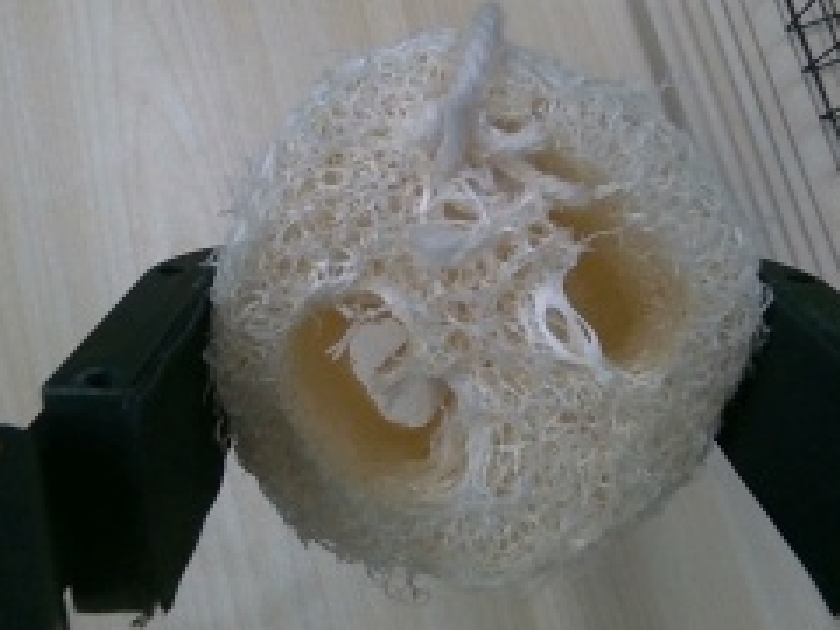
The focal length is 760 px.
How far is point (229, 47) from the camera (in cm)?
22.1
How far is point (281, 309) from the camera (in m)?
0.071
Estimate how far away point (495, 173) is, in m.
0.070
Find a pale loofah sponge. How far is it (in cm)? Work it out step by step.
Location: (488, 302)
Endpoints: (347, 555), (603, 85)
Span in pixels = √((603 − 347)² + (555 − 85)²) = 535 px
Real span ≈ 5.2 cm
Depth = focal length × real span ÷ span in pixels = 760 × 5.2 ÷ 535 = 7.4 cm
